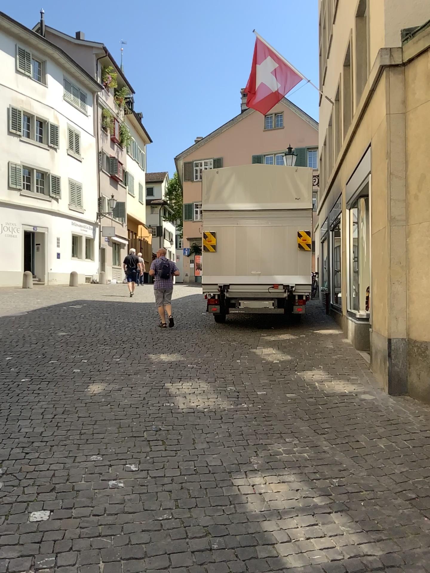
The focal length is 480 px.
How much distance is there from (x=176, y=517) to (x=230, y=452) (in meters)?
0.98

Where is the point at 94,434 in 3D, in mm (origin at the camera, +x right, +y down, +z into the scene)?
(-1018, 1249, 3984)

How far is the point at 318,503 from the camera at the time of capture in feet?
9.68

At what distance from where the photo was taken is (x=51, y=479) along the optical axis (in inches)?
126

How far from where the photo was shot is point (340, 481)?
10.6ft

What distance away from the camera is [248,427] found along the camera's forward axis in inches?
165

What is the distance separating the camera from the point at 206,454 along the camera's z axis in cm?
363

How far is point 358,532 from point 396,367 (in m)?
2.56

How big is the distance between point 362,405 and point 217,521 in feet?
8.01

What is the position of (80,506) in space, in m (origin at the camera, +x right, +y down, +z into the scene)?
(-0.81, 1.33, 2.87)

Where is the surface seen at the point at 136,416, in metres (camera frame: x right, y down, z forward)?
(-0.74, 1.22, 4.43)

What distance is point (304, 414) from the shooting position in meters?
4.51

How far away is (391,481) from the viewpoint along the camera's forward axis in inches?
127

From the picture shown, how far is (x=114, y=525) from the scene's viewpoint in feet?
8.77

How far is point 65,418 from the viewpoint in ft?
14.2
